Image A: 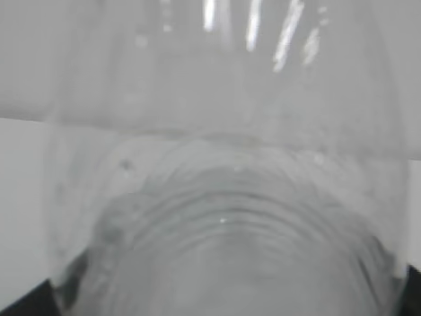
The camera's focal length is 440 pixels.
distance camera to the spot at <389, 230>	35.8 cm
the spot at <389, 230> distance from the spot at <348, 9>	19.7 cm
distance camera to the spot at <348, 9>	38.8 cm
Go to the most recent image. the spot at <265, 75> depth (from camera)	40.9 cm
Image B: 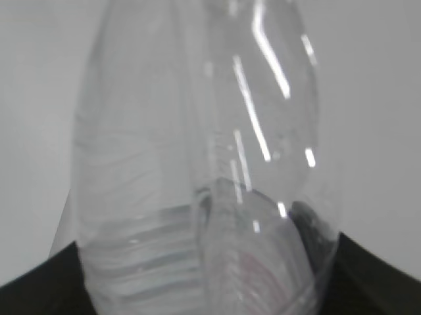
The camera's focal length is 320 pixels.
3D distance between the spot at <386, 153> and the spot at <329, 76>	11.1 cm
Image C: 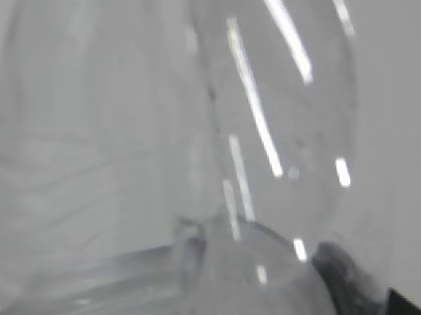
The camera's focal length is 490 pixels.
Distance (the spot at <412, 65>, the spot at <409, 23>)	3.3 cm
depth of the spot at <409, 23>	38.7 cm
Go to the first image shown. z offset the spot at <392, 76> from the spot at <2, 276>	8.0 cm
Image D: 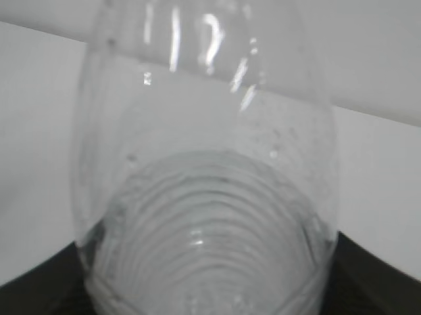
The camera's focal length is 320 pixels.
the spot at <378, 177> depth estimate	34.3 cm
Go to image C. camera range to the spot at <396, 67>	39.3 cm
